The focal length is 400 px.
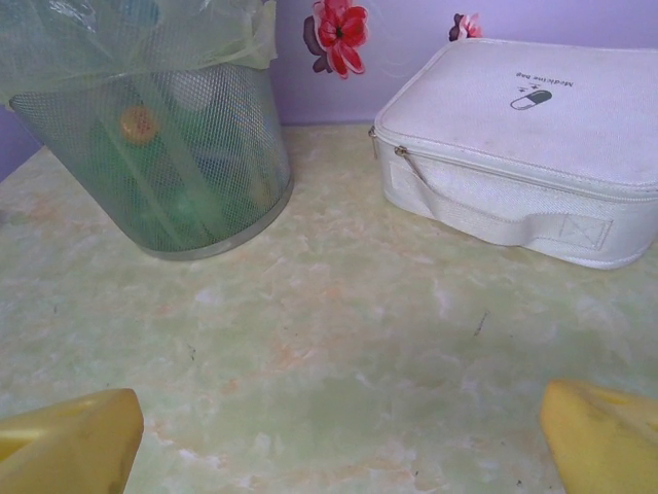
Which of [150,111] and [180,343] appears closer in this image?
[150,111]

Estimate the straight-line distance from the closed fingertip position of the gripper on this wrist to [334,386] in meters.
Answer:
0.233

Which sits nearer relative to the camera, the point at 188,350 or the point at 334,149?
the point at 188,350

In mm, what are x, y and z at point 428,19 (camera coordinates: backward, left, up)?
(-475, -115, 274)

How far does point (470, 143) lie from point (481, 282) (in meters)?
0.120

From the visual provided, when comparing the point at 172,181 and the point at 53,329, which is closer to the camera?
the point at 172,181

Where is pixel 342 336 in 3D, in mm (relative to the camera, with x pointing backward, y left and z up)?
(-343, -9, -75)

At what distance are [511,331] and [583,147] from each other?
0.154 meters

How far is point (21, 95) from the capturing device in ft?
0.948

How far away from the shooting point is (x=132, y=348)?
14.74 inches

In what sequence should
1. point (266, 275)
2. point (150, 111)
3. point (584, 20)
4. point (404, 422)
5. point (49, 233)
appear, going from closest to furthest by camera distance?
point (404, 422)
point (150, 111)
point (266, 275)
point (584, 20)
point (49, 233)

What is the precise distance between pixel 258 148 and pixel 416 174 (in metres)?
0.156

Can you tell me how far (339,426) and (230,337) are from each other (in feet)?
0.427

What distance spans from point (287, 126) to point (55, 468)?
0.580 meters

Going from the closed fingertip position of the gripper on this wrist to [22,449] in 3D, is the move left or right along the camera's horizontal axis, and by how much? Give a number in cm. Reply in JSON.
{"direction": "left", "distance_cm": 5.4}

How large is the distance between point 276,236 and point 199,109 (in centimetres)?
15.8

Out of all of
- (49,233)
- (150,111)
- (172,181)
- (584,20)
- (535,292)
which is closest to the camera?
(150,111)

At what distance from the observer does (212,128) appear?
1.128 ft

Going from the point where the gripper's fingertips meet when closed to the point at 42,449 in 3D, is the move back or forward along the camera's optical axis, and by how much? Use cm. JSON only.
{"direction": "back", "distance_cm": 2.7}

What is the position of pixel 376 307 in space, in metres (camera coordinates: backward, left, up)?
(-0.356, -0.040, -0.053)

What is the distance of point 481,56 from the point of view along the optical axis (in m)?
0.434

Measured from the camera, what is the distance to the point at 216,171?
37.1cm

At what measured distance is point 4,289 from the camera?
0.465m

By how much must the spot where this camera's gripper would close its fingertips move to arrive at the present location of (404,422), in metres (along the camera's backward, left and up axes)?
(-0.193, -0.050, -0.089)

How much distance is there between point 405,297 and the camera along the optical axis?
0.357 meters

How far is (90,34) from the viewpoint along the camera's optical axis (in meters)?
0.247

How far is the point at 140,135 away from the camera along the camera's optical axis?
1.054 ft
